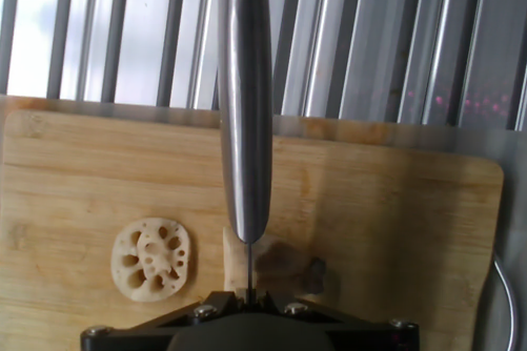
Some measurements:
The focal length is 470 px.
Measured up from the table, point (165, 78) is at 0.0 cm.
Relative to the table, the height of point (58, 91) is 0.0 cm.
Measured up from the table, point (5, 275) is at 1.6 cm.
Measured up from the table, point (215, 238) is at 1.7 cm.
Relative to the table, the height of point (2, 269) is 1.6 cm.
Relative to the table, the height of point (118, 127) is 1.7 cm.
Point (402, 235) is 1.6 cm above the table.
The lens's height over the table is 33.3 cm.
